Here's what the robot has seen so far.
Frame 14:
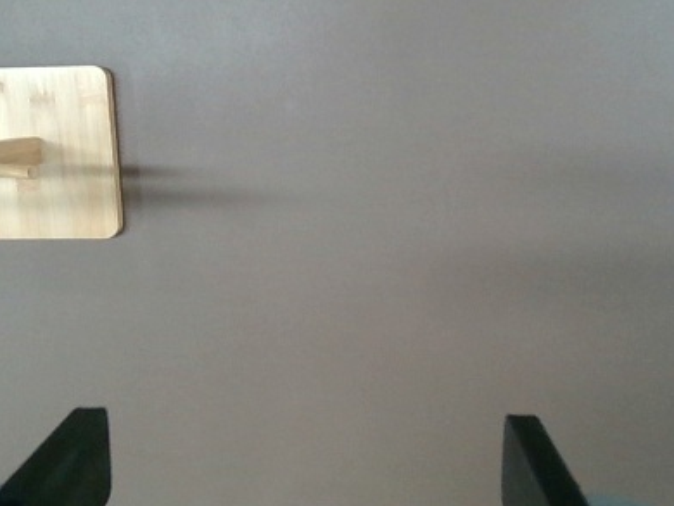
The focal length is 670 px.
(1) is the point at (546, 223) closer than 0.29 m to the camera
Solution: No.
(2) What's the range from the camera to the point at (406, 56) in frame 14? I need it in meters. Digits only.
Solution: 0.581
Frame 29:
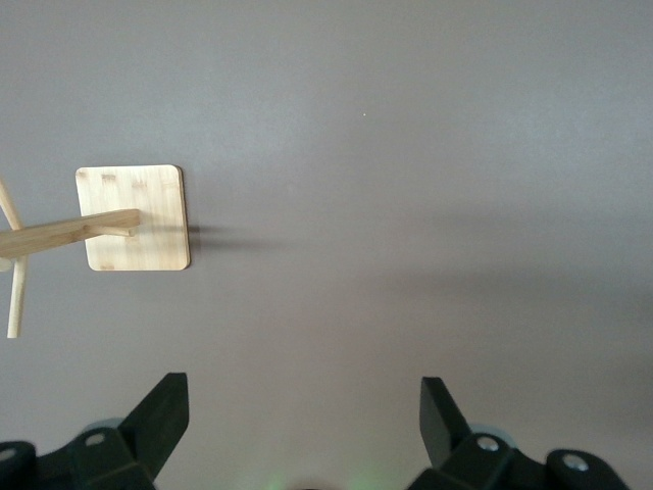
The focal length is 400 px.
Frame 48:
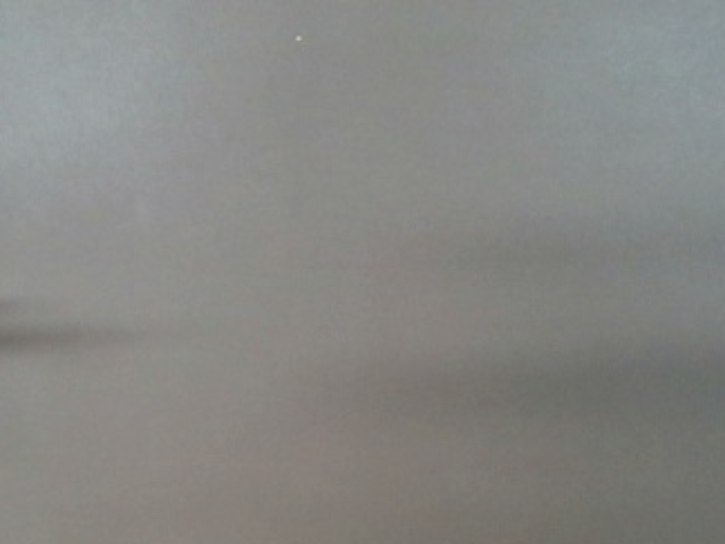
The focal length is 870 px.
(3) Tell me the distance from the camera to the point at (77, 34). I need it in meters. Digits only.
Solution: 0.552
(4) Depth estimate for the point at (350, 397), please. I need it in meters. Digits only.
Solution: 0.603
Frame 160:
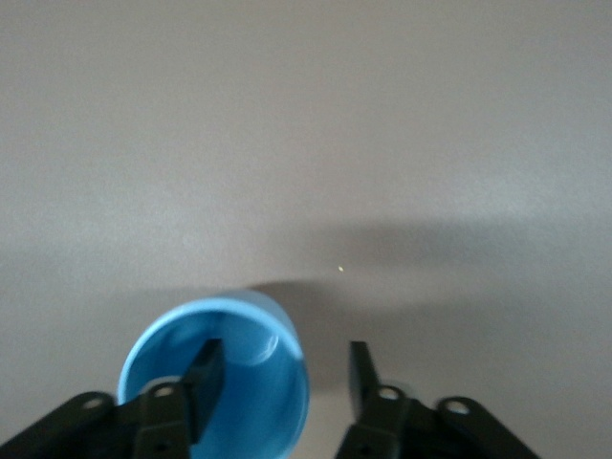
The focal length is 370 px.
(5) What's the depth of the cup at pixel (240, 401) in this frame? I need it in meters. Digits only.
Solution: 0.215
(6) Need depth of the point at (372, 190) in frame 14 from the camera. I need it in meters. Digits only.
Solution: 0.614
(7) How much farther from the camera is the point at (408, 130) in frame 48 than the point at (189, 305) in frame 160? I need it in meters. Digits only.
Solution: 0.427
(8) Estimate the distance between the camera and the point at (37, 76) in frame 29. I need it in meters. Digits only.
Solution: 0.571
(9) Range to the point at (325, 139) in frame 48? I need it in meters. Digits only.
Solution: 0.579
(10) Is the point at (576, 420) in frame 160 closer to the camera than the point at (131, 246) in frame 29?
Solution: Yes.
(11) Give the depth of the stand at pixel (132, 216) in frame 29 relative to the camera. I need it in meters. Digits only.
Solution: 0.574
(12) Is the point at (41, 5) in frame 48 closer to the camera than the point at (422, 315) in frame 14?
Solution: Yes.
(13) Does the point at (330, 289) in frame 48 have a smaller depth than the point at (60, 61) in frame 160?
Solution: No.
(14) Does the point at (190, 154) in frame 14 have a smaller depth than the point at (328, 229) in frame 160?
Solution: No.
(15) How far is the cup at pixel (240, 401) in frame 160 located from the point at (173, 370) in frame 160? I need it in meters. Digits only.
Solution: 0.044
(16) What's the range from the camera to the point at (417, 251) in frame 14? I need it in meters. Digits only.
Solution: 0.625
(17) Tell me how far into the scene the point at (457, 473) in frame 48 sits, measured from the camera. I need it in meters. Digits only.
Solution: 0.618
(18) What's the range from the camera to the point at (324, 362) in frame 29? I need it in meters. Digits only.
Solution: 0.640
